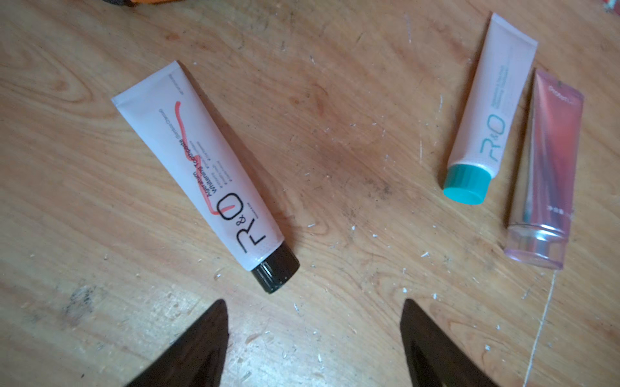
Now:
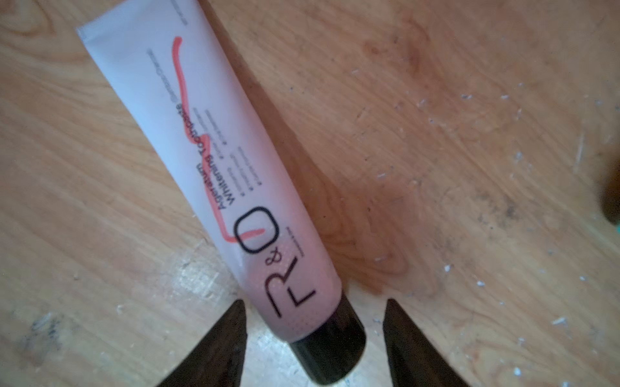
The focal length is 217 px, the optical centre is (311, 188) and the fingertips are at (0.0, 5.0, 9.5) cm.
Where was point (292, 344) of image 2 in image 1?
[253, 270]
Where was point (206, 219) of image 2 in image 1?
[199, 203]
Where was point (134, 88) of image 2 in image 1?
[151, 131]
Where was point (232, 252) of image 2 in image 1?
[216, 220]
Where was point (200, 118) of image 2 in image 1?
[194, 146]
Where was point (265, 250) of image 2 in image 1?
[235, 217]
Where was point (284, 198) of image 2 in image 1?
[245, 187]
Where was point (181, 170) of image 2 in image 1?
[183, 176]
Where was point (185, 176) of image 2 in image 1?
[185, 179]
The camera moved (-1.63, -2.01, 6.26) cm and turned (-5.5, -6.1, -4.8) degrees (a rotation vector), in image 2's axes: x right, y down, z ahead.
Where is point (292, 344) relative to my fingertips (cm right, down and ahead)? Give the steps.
Match in image 1: (253, 270)
Lens distortion: small
Corrected for the turn = (253, 270) rotated by (5.5, 6.1, 4.8) degrees = (273, 242)
Disparity in y = 242 − 344 = -102 px
Pixels from centre = 242 − 188 = 54 px
Depth = (focal length × move down − pixels from centre × move ahead) / disparity = (217 × (-2.01) − 54 × 6.26) / (-102) = (-436.17 − 338.04) / (-102) = -774.21 / (-102) = 7.6 cm
Right of the camera ≈ -0.7 cm
Down from the camera ≈ 5.1 cm
From the fingertips = (right, down, depth) − fingertips = (-0.7, 5.1, 7.6) − (0.0, 5.0, 9.5) = (-0.7, 0.1, -1.9) cm
Between the fingers? yes
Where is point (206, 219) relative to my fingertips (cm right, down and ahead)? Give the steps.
Match in image 1: (199, 203)
Lens distortion: small
Corrected for the turn = (199, 203) rotated by (5.5, 6.1, 4.8) degrees = (227, 174)
Disparity in y = 174 − 219 = -45 px
Pixels from centre = 174 − 188 = -14 px
Depth = (focal length × move down − pixels from centre × move ahead) / disparity = (217 × (-2.01) − (-14) × 6.26) / (-45) = (-436.17 − (-87.64)) / (-45) = -348.53 / (-45) = 7.7 cm
Right of the camera = (x − centre x) × depth / focal length = (206 − 311) × 7.7 / 217 = -3.7 cm
Down from the camera = (y − centre y) × depth / focal length = (219 − 188) × 7.7 / 217 = 1.1 cm
From the fingertips = (right, down, depth) − fingertips = (-3.7, 1.1, 7.7) − (0.0, 5.0, 9.5) = (-3.7, -3.9, -1.8) cm
Between the fingers? no
